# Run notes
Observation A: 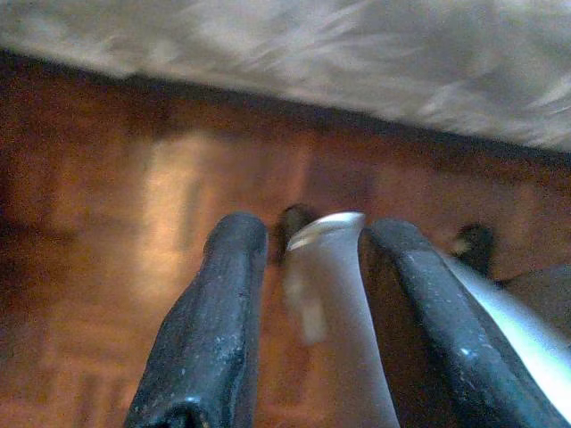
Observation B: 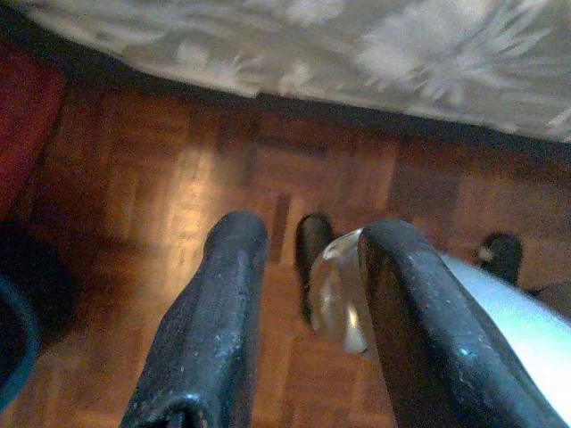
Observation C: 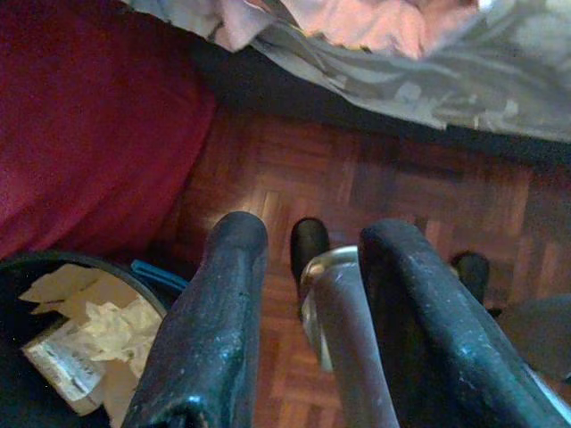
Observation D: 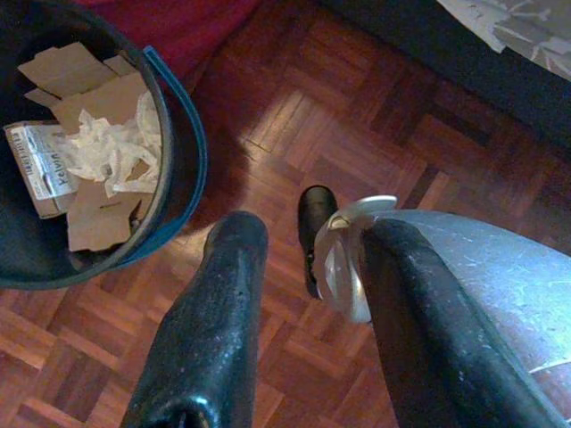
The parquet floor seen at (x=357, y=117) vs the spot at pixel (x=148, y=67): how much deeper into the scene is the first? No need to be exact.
0.28 m.

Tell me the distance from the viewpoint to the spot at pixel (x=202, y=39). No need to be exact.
0.57 m.

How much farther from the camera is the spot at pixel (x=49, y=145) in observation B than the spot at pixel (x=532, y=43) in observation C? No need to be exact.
0.34 m.

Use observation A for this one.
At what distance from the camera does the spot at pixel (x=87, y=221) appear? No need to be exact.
0.69 m.

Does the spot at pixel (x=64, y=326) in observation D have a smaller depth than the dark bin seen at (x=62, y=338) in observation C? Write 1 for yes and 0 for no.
0

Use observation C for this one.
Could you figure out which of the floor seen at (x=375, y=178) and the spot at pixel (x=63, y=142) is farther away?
The floor seen at (x=375, y=178).

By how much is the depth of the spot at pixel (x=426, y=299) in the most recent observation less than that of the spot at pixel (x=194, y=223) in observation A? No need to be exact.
0.61 m.

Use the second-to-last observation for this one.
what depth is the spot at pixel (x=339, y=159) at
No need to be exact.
0.65 m.

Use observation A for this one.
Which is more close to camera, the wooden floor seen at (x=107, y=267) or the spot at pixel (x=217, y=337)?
The spot at pixel (x=217, y=337).

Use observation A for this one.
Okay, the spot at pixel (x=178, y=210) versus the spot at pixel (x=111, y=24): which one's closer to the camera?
The spot at pixel (x=111, y=24).

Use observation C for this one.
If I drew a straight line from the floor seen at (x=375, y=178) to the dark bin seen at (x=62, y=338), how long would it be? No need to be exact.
0.56 m.

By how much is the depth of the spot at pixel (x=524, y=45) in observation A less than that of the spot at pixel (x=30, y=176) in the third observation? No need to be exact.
0.05 m.

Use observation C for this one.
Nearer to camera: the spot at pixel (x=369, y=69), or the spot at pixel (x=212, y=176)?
The spot at pixel (x=369, y=69).

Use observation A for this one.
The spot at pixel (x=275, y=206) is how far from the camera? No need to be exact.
0.66 m.

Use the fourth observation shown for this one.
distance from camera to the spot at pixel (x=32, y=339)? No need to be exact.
0.68 m.

